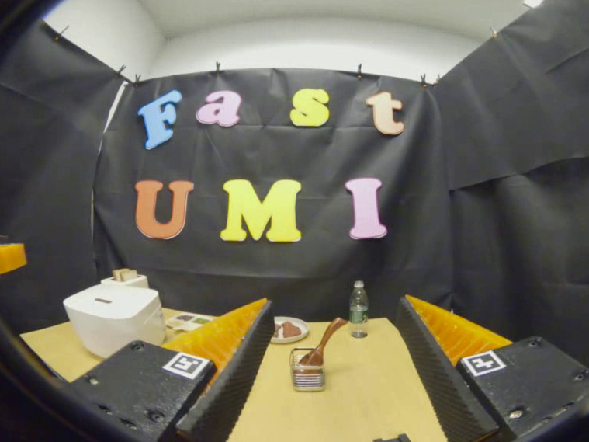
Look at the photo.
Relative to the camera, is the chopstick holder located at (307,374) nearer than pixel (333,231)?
yes
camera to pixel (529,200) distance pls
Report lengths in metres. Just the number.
0.582
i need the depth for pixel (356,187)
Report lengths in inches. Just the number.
43.5
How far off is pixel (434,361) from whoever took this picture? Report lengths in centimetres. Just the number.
7.7
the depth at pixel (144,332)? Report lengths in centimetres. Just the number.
48.6
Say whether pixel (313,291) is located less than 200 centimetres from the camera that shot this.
yes
